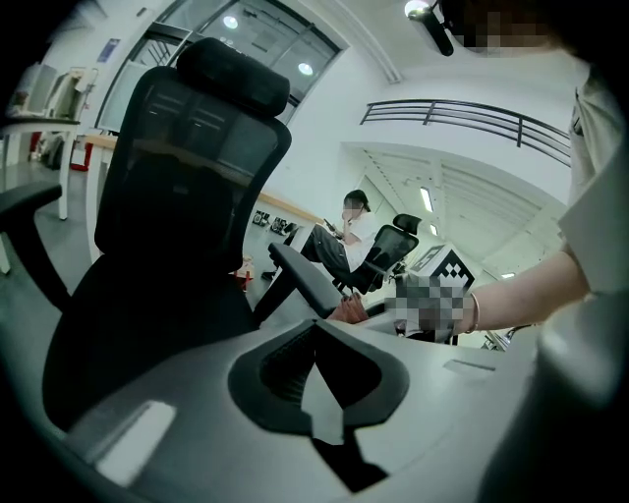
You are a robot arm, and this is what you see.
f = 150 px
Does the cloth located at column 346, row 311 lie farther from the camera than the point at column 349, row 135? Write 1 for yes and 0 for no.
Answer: 0
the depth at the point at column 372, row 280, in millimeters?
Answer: 1090 millimeters
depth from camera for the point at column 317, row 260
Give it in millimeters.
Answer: 1257 millimeters
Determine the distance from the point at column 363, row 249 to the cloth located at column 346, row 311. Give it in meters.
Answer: 1.043 meters
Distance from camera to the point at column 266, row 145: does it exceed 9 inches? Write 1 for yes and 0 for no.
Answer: 1
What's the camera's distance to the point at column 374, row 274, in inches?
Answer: 42.6 inches
